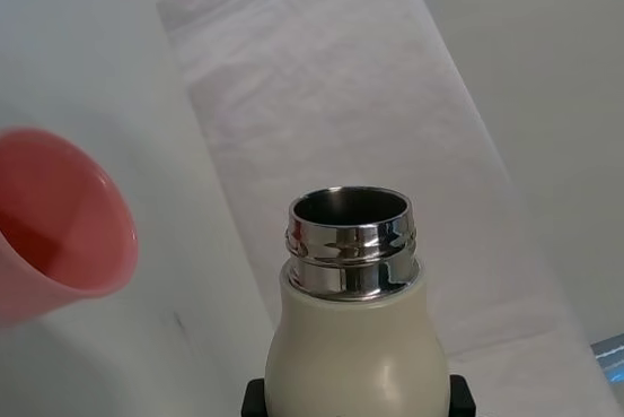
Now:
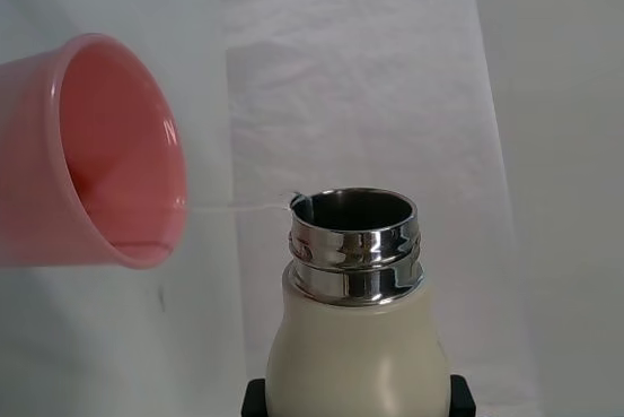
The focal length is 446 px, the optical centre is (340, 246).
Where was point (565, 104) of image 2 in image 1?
[533, 28]
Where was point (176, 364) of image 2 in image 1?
[206, 375]
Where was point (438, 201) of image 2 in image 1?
[419, 163]
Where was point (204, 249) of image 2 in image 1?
[209, 269]
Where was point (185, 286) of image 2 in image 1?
[198, 306]
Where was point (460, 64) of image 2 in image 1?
[405, 27]
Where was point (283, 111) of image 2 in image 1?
[255, 124]
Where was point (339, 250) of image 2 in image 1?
moved
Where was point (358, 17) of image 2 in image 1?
[297, 15]
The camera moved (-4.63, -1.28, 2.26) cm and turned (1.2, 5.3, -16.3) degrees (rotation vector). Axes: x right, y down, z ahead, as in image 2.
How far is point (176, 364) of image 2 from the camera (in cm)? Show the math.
In image 1: (206, 375)
Lens distortion: small
With the camera's turn undone = (206, 375) rotated by (-1.2, -5.3, 16.3) degrees = (125, 339)
Shift in x = 125 - 176 = -51 px
Pixels from centre = 125 - 340 = -215 px
Depth = (focal length · move right - pixels from centre · move ahead) / shift = (446 · (-4.63) - (-215) · 2.26) / (-51) = (-2064.98 - (-485.9)) / (-51) = -1579.08 / (-51) = 31.0 cm
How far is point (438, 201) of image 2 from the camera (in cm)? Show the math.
In image 1: (419, 163)
Lens distortion: small
With the camera's turn undone = (419, 163) rotated by (-1.2, -5.3, 16.3) degrees = (396, 193)
Shift in x = 396 - 438 = -42 px
Pixels from centre = 396 - 340 = 56 px
Depth = (focal length · move right - pixels from centre · move ahead) / shift = (446 · (-4.63) - 56 · 2.26) / (-42) = (-2064.98 - 126.56) / (-42) = -2191.54 / (-42) = 52.2 cm
